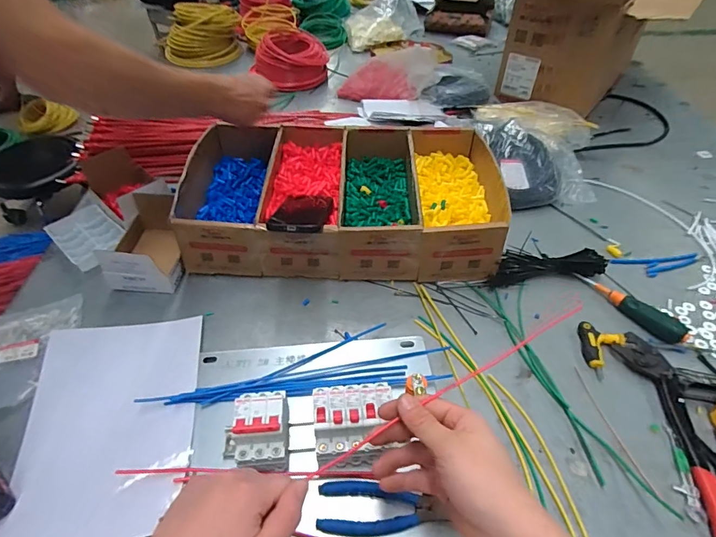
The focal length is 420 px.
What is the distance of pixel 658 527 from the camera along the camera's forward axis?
0.466 metres

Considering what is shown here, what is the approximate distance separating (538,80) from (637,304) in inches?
27.79

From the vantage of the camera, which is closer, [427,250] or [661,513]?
[661,513]

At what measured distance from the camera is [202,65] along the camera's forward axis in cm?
142.5

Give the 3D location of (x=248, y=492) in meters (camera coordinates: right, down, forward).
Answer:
(-0.084, 0.171, 0.320)

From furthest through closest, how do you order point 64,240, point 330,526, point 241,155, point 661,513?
point 241,155 → point 64,240 → point 661,513 → point 330,526

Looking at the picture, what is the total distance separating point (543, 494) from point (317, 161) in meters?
0.651

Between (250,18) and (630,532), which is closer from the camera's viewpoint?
(630,532)

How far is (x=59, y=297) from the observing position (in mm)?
643

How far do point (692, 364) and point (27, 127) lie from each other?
2.480m

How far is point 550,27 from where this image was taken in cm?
102.8

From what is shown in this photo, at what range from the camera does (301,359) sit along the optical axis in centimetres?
57.2

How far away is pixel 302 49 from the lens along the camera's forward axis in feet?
4.155

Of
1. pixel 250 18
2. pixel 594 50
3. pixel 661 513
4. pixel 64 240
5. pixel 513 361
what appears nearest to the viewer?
pixel 661 513

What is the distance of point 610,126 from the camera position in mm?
1076

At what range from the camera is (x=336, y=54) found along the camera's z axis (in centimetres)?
143.6

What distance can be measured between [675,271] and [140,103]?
891 millimetres

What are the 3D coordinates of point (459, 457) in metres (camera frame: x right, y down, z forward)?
(0.078, 0.146, 0.330)

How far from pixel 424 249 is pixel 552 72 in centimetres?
73.7

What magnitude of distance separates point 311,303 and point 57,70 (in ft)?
1.423

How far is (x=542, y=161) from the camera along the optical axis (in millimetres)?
869

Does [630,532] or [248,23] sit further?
[248,23]

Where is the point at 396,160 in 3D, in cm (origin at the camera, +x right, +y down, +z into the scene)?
(7.6, -22.1, 86.4)
